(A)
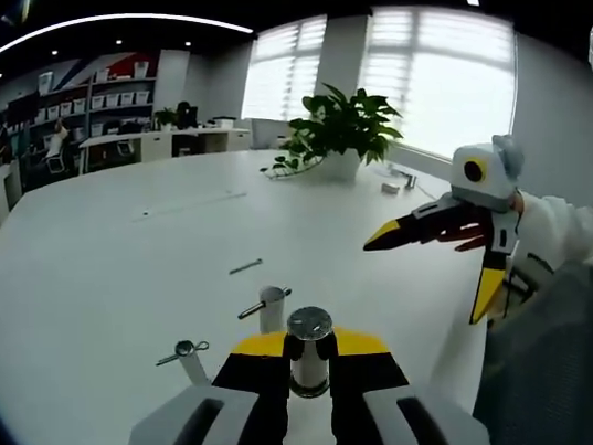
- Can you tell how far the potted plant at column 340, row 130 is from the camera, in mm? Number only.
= 758
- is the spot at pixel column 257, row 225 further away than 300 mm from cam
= yes
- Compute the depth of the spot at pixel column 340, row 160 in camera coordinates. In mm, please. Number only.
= 812
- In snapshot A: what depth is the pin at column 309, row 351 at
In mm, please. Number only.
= 93
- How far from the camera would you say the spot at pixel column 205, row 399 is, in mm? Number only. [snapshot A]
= 52
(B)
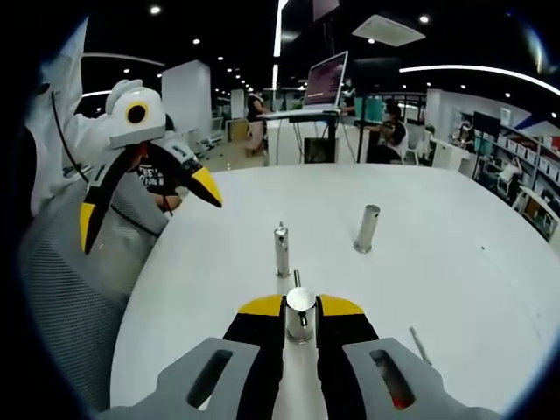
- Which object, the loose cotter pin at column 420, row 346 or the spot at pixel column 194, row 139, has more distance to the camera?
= spot at pixel column 194, row 139
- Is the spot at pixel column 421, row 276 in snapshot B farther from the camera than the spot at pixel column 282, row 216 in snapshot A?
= no
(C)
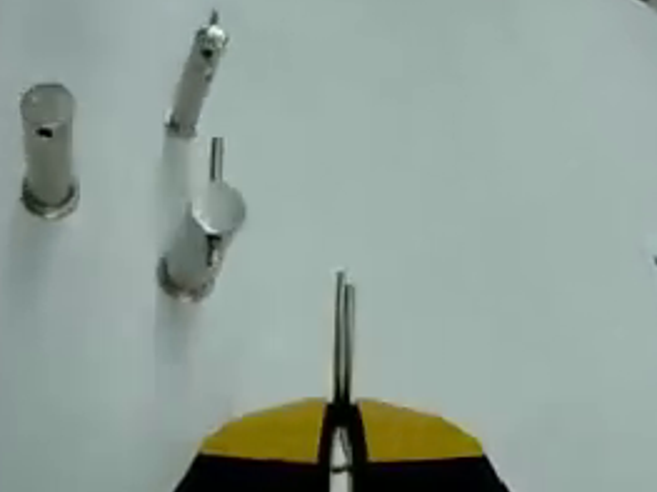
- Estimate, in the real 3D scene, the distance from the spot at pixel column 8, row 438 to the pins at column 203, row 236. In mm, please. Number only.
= 112
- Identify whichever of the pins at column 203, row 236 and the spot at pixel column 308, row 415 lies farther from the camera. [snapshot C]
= pins at column 203, row 236
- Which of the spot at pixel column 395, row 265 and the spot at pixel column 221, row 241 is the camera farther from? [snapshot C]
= spot at pixel column 395, row 265
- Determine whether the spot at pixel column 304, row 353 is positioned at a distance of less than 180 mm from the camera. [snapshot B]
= yes
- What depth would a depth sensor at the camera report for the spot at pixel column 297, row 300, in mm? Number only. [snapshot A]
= 264
